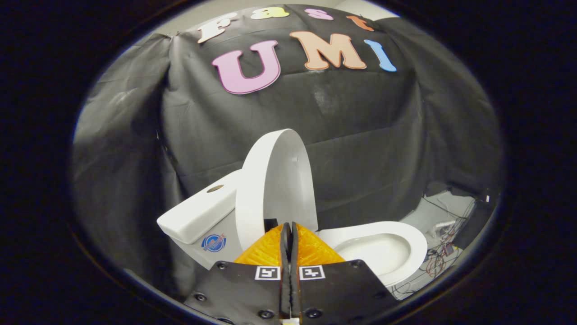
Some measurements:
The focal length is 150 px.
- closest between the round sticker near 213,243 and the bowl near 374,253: The round sticker.
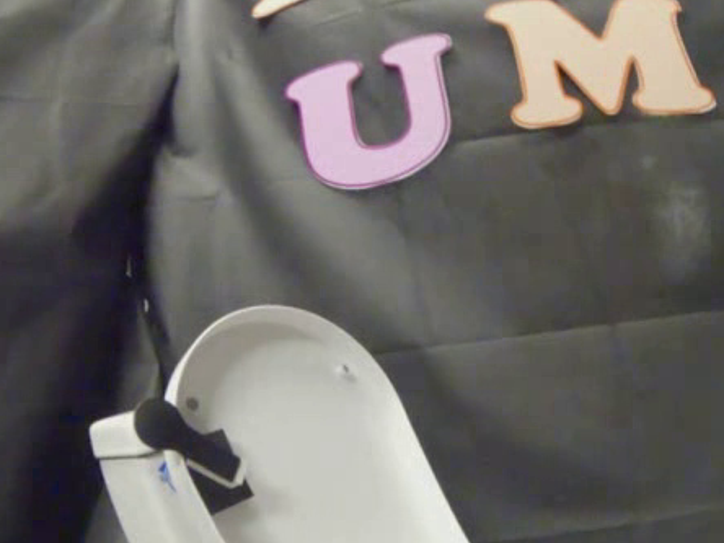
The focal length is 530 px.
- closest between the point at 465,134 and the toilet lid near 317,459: The toilet lid near 317,459.
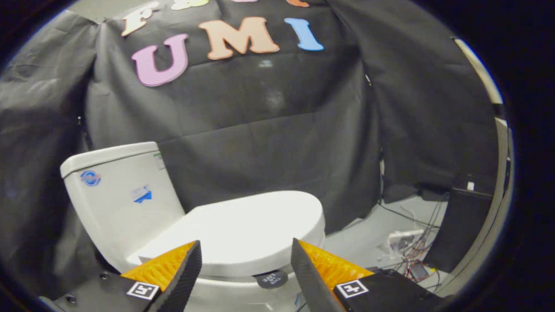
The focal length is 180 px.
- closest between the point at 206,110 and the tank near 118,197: The tank near 118,197.
